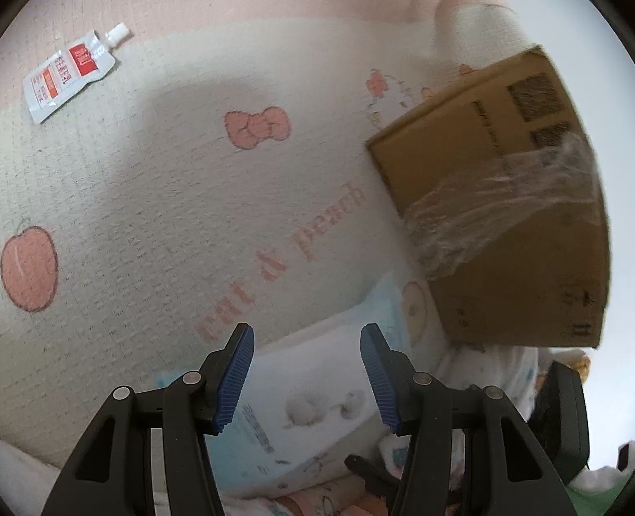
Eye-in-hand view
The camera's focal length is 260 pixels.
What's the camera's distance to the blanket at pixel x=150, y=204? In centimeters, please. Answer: 13.3 centimeters.
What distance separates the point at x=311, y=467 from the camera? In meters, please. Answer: 0.168 meters.
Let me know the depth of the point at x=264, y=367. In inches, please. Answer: 6.3 inches.
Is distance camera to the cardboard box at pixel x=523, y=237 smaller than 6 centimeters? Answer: No.
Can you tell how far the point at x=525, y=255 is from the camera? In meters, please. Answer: 0.148 meters.
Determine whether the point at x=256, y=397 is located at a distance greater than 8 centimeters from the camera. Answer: Yes.
